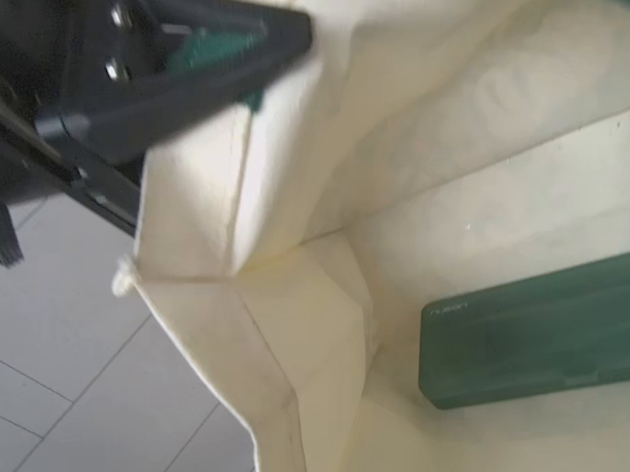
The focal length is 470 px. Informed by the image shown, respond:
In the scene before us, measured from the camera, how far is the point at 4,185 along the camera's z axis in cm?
20.2

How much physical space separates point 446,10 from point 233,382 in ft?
0.499

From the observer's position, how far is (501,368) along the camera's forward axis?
0.245 m

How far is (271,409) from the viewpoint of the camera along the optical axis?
0.629 feet

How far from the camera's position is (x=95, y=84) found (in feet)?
0.545

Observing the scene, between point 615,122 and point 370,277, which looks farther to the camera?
point 370,277

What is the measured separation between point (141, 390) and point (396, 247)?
348 millimetres

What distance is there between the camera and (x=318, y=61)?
173mm

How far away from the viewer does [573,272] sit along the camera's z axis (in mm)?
250

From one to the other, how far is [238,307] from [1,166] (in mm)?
95

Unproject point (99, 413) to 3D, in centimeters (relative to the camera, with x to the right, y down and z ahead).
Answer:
(-21.2, 16.9, 51.6)

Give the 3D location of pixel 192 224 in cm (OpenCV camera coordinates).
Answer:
(-4.3, -0.3, 18.4)

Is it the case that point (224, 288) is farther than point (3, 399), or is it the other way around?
point (3, 399)

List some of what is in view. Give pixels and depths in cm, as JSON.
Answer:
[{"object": "pencil case", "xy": [601, 318], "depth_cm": 22.3}, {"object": "green handle", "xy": [213, 47], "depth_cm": 17.6}]

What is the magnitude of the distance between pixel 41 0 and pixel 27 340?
1.274 ft

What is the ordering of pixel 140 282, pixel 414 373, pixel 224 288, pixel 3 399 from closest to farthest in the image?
pixel 140 282 → pixel 224 288 → pixel 414 373 → pixel 3 399

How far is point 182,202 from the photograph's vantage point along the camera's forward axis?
18.2 cm

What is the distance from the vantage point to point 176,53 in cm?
18.6
